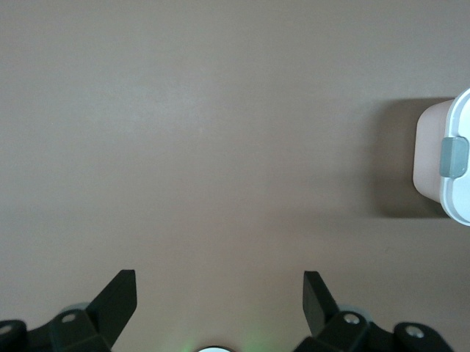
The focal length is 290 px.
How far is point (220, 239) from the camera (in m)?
0.651
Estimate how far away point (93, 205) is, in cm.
64.9
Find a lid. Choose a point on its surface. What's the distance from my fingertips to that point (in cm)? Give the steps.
Where the fingertips would meet: pixel (219, 286), depth ≈ 16.4 cm
Lid: pixel (456, 146), depth ≈ 44.4 cm
Ahead = object depth - fingertip depth = 44.4 - 16.4 = 28.0 cm
Right of the fingertips ≈ 35.5 cm
Down from the fingertips ≈ -11.4 cm
Total distance = √(ahead² + right² + down²) = √(28.0² + 35.5² + (-11.4)²) = 46.6 cm
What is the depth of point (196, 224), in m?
0.648
